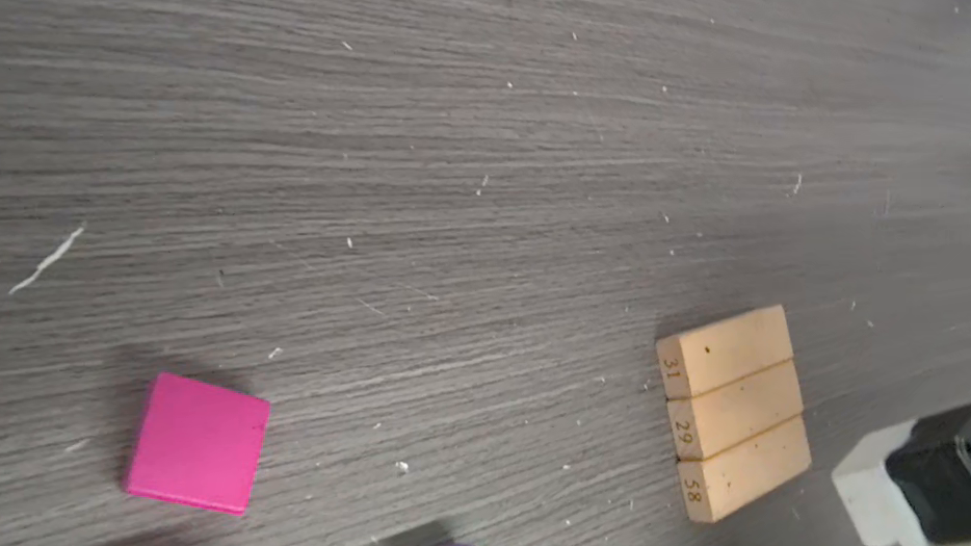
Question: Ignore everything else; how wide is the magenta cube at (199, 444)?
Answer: 3.0 centimetres

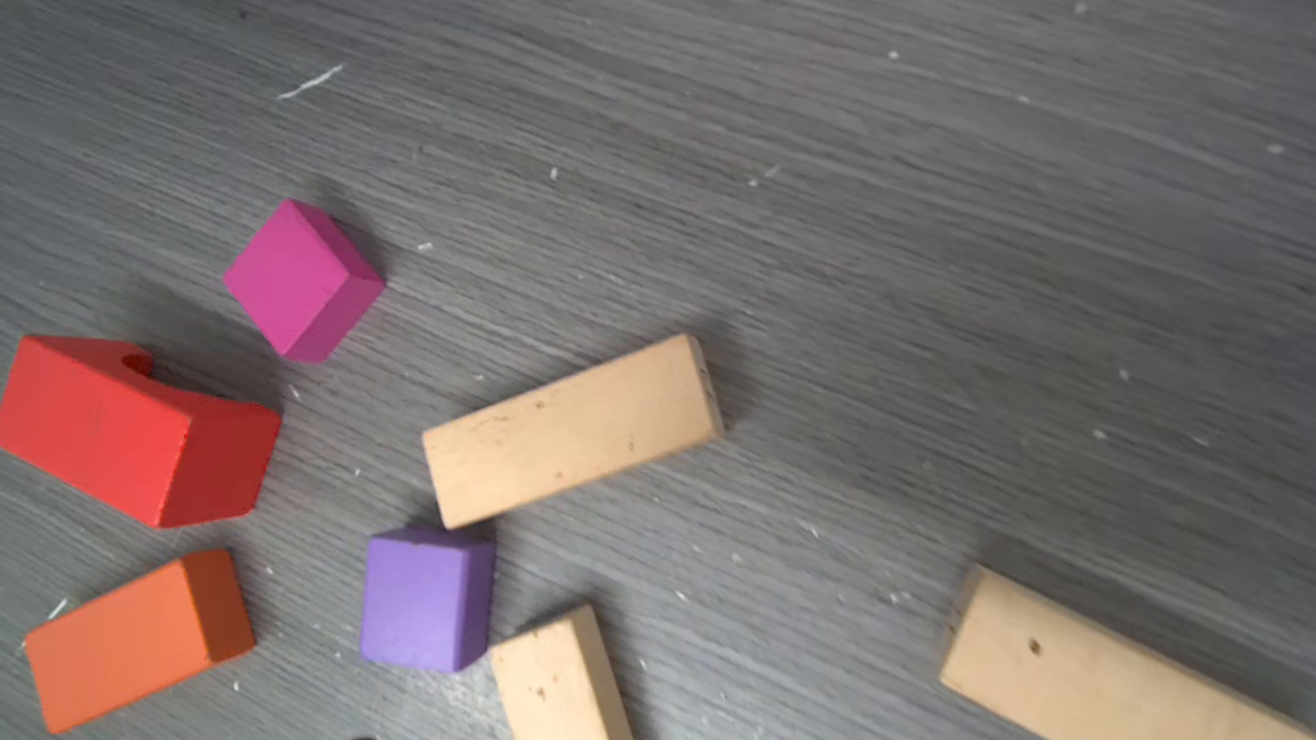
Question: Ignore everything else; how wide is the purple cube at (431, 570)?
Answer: 3.1 centimetres

